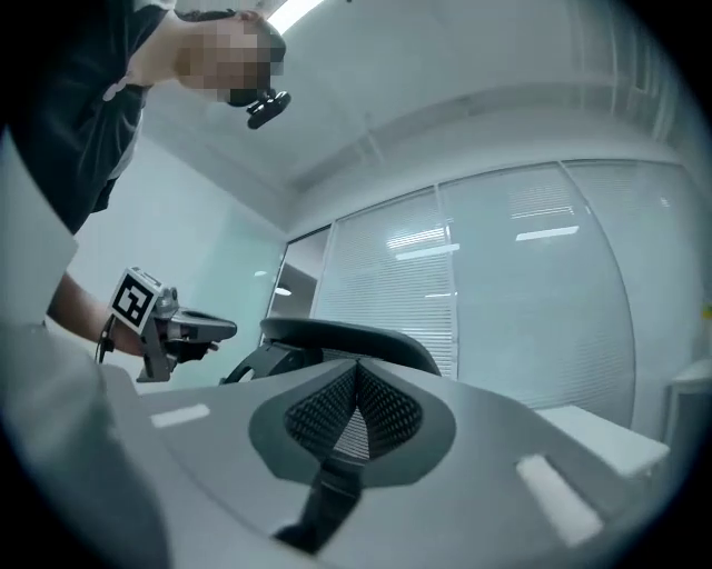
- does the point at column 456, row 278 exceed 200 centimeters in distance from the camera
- No
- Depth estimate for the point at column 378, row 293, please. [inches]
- 45.5 inches
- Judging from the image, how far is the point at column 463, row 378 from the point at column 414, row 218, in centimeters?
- 110.4 centimeters
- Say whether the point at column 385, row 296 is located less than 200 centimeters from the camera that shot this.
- Yes
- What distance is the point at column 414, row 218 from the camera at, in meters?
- 1.211 meters
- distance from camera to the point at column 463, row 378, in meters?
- 0.683 meters
